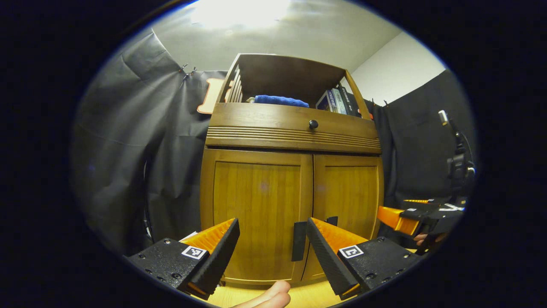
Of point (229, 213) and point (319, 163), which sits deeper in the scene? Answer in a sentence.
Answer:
It's point (319, 163).
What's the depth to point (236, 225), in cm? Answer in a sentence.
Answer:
The camera is 13.4 cm from point (236, 225).
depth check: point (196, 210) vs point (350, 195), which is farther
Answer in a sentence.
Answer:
Point (196, 210) is farther.
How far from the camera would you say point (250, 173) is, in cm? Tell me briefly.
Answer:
30.8 cm.
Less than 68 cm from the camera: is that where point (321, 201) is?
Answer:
Yes.
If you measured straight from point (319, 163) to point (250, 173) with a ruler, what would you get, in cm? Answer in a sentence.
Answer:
I'd say 17.1 cm.
